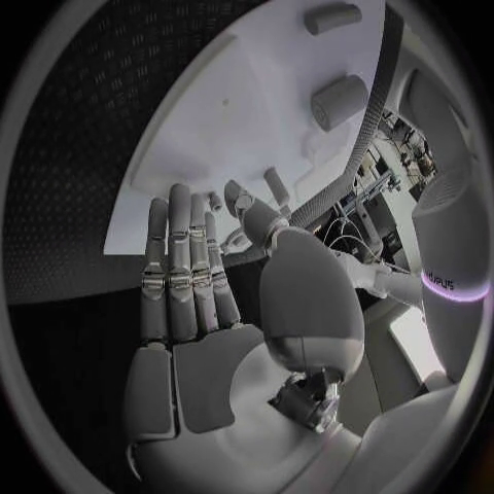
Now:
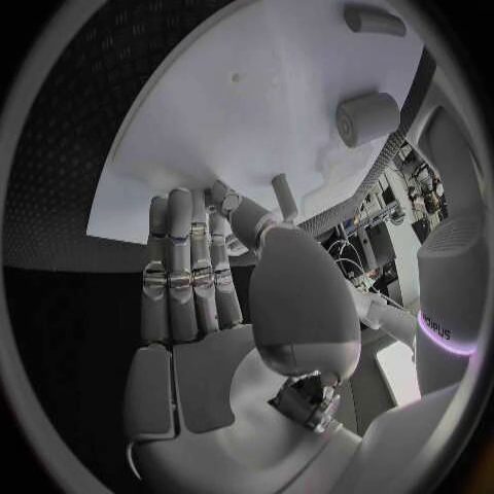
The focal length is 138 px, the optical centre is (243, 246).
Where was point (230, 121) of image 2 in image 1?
[223, 134]
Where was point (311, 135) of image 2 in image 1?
[292, 129]
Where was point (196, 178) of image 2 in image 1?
[200, 185]
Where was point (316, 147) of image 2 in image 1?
[298, 138]
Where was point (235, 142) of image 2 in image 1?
[229, 150]
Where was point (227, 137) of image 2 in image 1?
[223, 147]
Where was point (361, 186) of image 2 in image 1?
[349, 163]
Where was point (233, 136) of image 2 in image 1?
[227, 145]
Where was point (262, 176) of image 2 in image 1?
[255, 173]
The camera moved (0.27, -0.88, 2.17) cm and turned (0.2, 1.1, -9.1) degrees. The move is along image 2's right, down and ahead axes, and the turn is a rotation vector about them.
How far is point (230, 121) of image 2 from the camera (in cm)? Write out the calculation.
In image 1: (223, 134)
Lens distortion: too large to triangulate
Depth ~ 7.6 cm
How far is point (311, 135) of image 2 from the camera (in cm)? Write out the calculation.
In image 1: (292, 129)
Lens distortion: too large to triangulate
Depth ~ 10.6 cm
